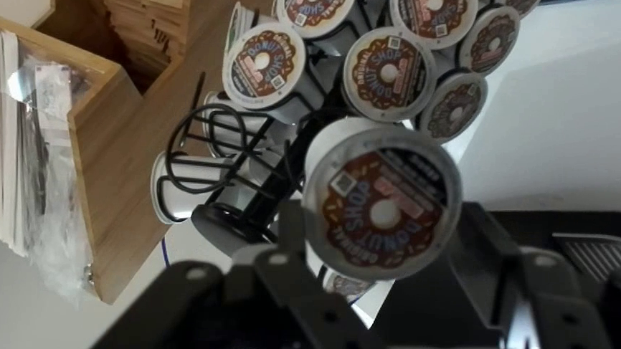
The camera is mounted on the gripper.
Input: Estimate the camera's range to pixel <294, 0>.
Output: 31 cm.
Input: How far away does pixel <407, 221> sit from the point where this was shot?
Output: 16 cm.
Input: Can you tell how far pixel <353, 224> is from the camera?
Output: 16 cm.
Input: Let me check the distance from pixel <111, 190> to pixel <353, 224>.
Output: 31 cm.
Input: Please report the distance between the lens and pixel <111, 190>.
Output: 41 cm.
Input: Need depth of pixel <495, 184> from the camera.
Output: 73 cm.
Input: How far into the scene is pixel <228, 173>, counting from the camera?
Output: 32 cm.
